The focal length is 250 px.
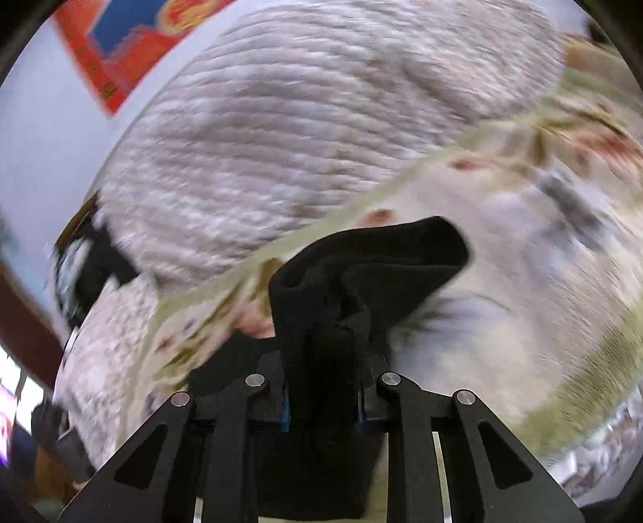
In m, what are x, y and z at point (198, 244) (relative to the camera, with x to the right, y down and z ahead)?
(-0.293, -0.061, 0.543)

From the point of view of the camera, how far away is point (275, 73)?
13.11 inches

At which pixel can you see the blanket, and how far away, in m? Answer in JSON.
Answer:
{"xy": [502, 302], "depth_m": 0.177}

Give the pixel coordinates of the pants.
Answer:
(373,262)

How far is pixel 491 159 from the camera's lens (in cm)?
29.2

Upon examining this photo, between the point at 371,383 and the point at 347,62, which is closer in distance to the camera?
the point at 371,383

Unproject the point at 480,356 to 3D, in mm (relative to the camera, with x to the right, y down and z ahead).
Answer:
(128, 69, 158)

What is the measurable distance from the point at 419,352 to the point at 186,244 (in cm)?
56.1

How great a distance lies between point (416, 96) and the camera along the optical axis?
0.37m

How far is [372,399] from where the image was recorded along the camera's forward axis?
7.1 centimetres

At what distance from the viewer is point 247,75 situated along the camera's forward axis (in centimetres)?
33.8

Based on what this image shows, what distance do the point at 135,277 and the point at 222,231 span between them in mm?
336

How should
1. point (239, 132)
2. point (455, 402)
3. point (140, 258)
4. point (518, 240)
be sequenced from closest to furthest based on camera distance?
point (455, 402)
point (518, 240)
point (239, 132)
point (140, 258)

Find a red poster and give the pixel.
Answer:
(120,40)

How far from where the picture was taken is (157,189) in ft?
1.62

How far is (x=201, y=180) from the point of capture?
1.602ft

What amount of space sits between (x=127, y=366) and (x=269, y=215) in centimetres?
49.6

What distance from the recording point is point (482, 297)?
193mm

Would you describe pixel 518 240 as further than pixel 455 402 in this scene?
Yes

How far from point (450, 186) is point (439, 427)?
1.076 ft
